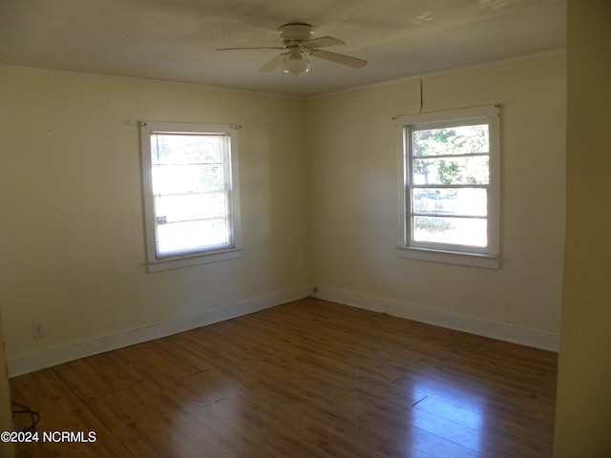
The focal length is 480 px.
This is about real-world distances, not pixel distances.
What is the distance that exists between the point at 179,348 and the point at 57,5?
118 inches

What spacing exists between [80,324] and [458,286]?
358 cm

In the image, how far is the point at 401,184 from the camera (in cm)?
507

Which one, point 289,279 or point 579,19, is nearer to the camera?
point 579,19

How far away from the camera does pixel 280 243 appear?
19.2 feet

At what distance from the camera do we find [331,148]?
5.76 meters

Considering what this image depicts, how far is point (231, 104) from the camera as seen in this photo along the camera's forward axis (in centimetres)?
523

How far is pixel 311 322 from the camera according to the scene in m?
5.14

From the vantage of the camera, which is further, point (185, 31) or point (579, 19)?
point (185, 31)

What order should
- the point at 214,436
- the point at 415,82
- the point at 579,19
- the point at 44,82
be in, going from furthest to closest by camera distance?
1. the point at 415,82
2. the point at 44,82
3. the point at 214,436
4. the point at 579,19

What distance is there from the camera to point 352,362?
4.02 meters

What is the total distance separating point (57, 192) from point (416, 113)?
137 inches

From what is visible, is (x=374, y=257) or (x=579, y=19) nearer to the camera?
(x=579, y=19)

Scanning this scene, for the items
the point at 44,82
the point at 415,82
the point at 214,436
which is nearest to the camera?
the point at 214,436

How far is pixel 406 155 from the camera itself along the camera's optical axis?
16.5 feet

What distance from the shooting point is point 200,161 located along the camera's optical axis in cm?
501

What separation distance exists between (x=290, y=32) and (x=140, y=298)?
2.93 metres

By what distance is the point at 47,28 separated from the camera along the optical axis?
2.91 metres

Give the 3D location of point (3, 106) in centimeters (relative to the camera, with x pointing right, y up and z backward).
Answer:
(-240, 97, -378)

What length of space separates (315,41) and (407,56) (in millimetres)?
1377

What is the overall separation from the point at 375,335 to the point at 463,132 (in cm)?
215

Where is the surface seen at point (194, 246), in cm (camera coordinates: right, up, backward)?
(-117, -19, -502)

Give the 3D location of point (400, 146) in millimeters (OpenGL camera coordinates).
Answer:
(1004, 873, -5031)
